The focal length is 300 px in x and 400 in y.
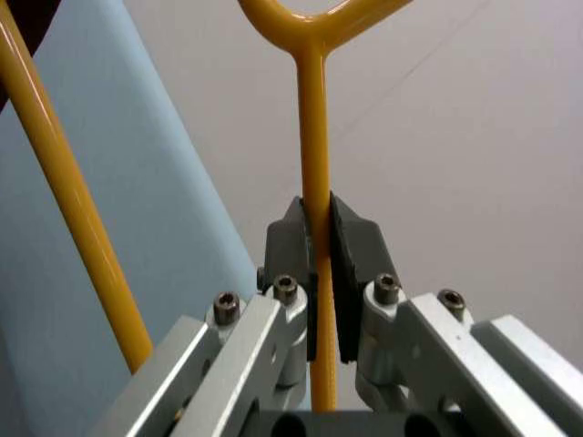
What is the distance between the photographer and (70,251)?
526 millimetres

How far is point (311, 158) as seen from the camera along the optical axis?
0.118 metres

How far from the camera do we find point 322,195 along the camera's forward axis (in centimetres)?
12.0

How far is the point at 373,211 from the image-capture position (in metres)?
0.626

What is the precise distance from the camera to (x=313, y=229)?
4.80 inches

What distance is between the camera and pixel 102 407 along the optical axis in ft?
1.523

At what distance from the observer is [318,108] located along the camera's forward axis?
0.116 metres

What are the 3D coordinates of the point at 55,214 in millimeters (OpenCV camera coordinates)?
(-432, -6, 546)

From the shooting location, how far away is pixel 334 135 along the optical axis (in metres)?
0.655

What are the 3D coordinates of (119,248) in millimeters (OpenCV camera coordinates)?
(-301, 40, 526)
